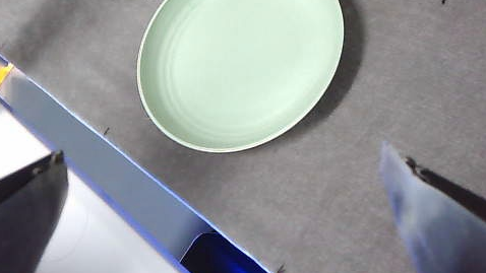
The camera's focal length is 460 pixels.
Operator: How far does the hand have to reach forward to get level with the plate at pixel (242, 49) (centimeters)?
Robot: 29.3 centimeters.
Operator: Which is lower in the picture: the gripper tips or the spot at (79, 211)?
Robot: The spot at (79, 211).
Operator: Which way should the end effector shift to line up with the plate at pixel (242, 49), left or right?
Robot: Right.
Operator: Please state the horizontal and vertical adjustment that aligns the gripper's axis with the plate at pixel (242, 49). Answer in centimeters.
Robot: Right 1.3 centimeters, then down 6.0 centimeters.
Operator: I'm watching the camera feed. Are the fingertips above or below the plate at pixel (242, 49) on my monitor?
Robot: Below.
